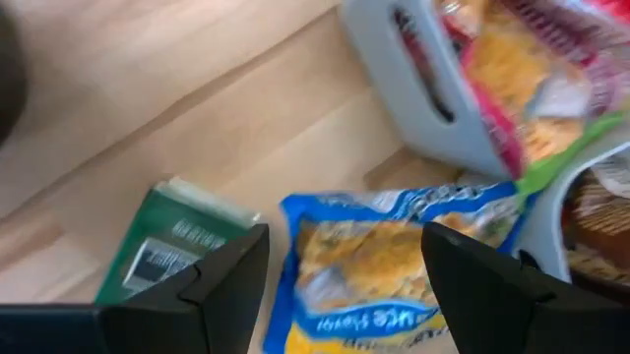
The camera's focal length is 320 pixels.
If the aim is to nudge the blue-and-yellow snack packet at pixel (355, 308) so it ends up nearer the small green packet at pixel (184, 224), should the gripper contact the blue-and-yellow snack packet at pixel (355, 308) on its left or right side from the camera's perspective?
Answer:
right
Would cropping away the left half of this picture keep the small green packet at pixel (184, 224) in view?
Answer:
no
